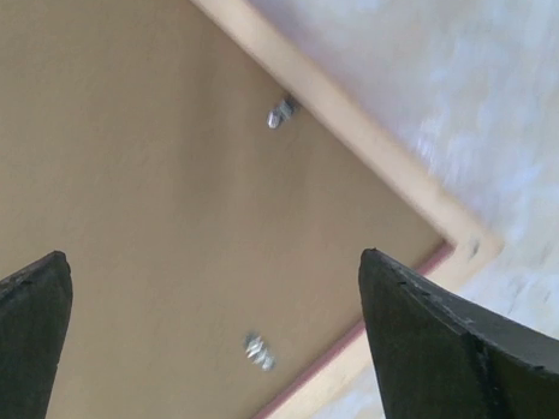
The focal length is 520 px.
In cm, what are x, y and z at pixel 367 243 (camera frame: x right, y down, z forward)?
(4.3, 1.7, 26.6)

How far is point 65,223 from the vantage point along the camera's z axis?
0.27m

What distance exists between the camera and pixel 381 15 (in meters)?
0.24

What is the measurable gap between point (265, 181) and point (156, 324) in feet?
0.33

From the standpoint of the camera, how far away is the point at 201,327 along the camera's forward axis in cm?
28.0

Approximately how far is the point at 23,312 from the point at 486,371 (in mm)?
88

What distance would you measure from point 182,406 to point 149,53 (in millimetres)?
193

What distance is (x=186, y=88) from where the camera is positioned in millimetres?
248

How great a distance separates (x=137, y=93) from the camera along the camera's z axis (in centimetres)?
24.9

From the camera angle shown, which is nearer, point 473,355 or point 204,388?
point 473,355

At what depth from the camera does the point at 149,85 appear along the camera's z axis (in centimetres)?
24.8

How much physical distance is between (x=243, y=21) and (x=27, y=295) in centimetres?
17.5

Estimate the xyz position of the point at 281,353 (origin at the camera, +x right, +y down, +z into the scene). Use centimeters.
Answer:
(0.0, 7.7, 28.3)

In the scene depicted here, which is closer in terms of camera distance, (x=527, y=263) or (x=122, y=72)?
(x=122, y=72)

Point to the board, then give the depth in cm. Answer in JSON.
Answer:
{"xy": [79, 136], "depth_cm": 25.5}

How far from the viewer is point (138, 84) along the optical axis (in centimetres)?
24.8

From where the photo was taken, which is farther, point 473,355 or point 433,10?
point 433,10

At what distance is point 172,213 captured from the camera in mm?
265
